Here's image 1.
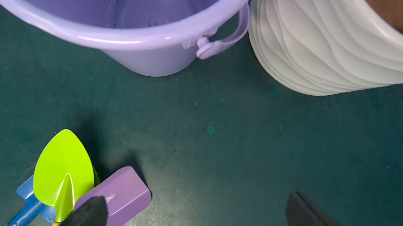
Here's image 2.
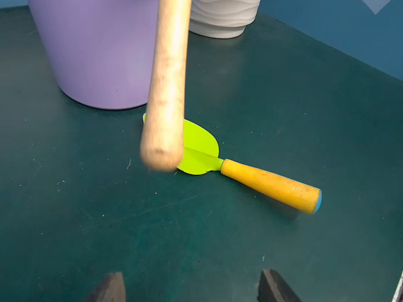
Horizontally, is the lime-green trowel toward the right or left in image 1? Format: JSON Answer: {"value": "left"}
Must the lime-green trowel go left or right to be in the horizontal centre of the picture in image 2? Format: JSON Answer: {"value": "left"}
